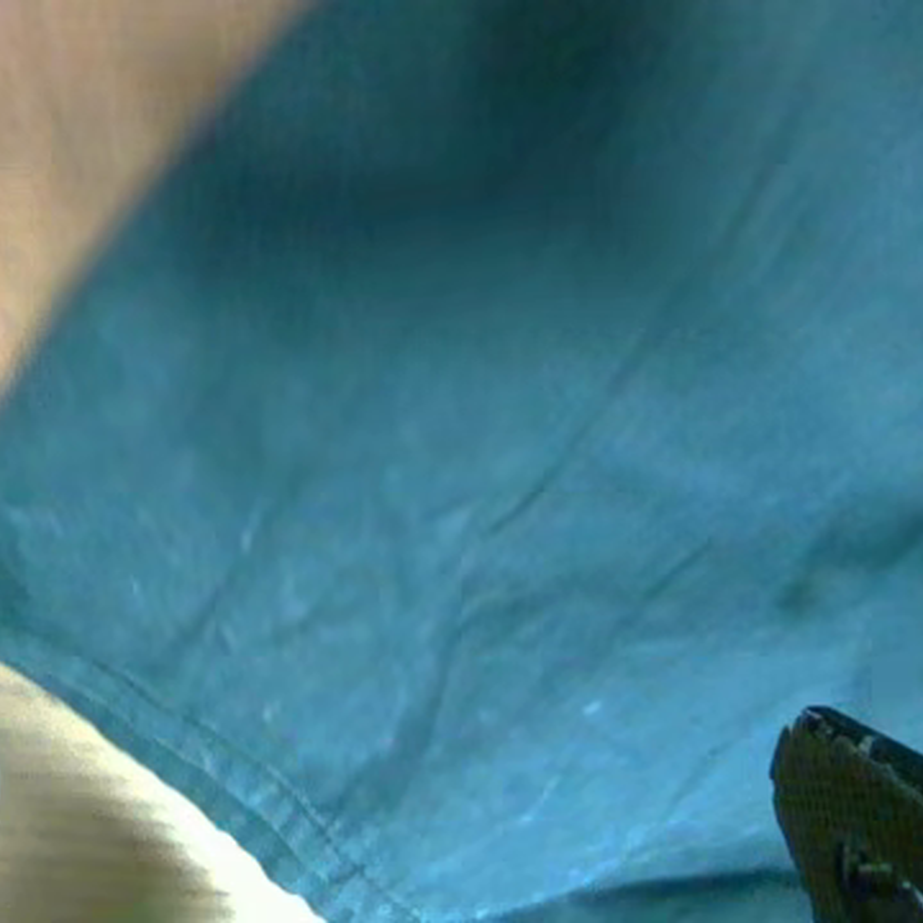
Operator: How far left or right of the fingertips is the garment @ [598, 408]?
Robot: 5.5 cm right
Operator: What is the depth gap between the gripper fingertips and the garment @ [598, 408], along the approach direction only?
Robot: around 12.9 cm
